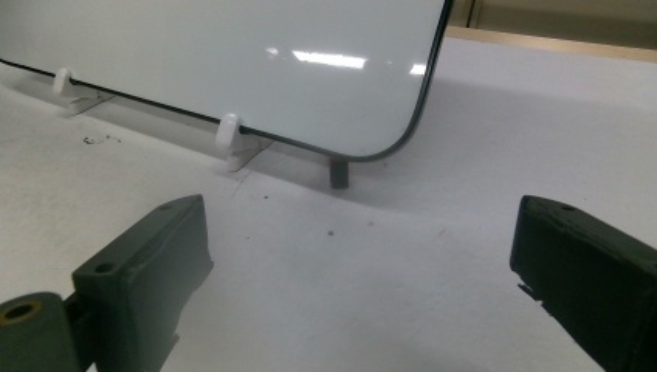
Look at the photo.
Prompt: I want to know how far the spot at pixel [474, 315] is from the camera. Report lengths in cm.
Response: 14.1 centimeters

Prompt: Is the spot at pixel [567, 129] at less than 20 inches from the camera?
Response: Yes

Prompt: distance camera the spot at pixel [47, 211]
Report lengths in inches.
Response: 7.7 inches

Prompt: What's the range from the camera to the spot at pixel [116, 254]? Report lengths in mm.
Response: 63 millimeters

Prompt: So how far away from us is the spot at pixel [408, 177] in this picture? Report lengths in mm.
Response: 203 millimeters

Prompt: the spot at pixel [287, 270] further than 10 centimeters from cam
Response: Yes

